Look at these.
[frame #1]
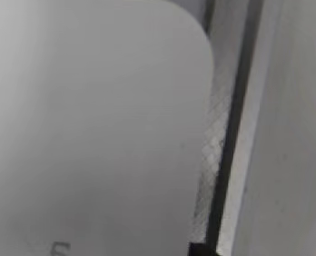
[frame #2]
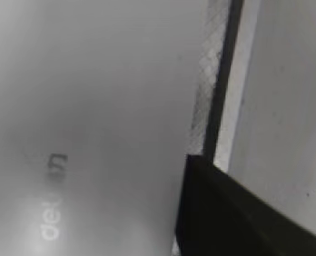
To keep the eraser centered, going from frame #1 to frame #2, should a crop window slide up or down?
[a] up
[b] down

[a] up

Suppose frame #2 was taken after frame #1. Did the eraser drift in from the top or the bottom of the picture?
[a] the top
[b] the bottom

[b] the bottom

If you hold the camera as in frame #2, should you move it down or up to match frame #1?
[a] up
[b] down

[a] up

